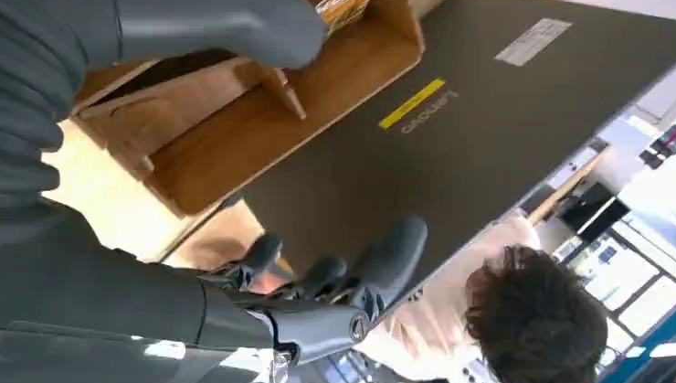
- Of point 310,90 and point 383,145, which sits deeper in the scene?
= point 383,145
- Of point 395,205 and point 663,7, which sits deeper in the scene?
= point 663,7
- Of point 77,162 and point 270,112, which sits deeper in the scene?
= point 77,162
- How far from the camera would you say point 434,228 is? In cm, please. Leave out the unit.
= 28.8
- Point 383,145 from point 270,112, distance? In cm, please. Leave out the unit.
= 12.2
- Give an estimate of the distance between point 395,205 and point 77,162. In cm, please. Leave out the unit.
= 27.0
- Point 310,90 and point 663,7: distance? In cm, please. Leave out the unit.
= 53.1
